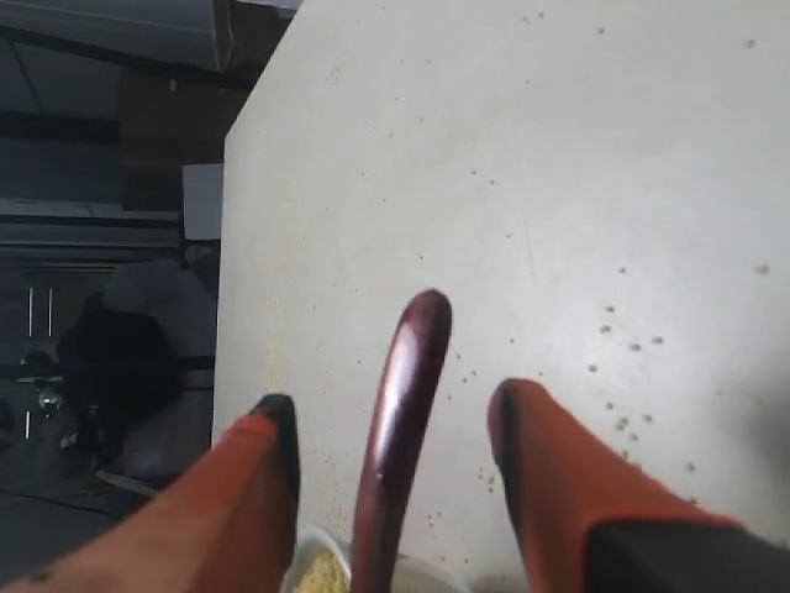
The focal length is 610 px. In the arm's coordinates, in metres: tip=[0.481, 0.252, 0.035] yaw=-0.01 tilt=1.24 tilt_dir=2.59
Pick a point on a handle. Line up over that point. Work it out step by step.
Handle: pixel (412, 345)
Where the gripper would land: (401, 442)
Gap right in the picture ≈ 0.007 m
Gap up in the picture ≈ 0.019 m
Picture right, in the arm's axes = (cos(yaw), sin(yaw)) = (cos(-0.01), sin(-0.01)) = (1.000, -0.010)
Picture up, in the arm's axes = (-sin(yaw), cos(yaw)) = (0.010, 1.000)
Move = gap right * picture right + gap up * picture up = 0.007 * (1.000, -0.010) + 0.019 * (0.010, 1.000) = (0.007, 0.019) m
New position = tip + move = (0.481, 0.252) + (0.007, 0.019) = (0.488, 0.271) m
Length of the move = sqrt(0.007^2 + 0.019^2) = 0.02025 m
Lined up to begin with (within 0.02 m)? 0.02025 >= 0.02, so no
